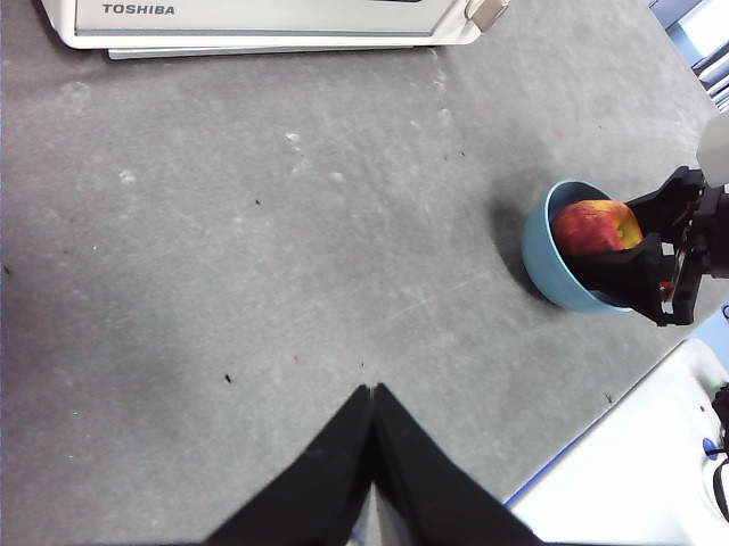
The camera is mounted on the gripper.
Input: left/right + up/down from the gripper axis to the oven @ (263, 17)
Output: 7.7 cm left, then 11.2 cm up.
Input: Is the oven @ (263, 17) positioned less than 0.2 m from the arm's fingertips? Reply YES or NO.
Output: NO.
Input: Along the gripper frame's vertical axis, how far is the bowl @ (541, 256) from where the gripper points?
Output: 6.1 cm down.
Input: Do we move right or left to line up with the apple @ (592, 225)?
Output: Right.
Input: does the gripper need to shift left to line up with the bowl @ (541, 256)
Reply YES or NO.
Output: NO.
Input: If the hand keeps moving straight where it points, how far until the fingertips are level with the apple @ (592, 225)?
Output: 29.1 cm.
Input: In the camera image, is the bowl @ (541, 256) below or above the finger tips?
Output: Above.
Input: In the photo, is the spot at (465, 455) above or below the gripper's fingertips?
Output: Below.
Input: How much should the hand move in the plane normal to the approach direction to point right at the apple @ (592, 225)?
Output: 17.2 cm right, then 3.7 cm down.
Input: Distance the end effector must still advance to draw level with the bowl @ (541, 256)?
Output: 28.7 cm.
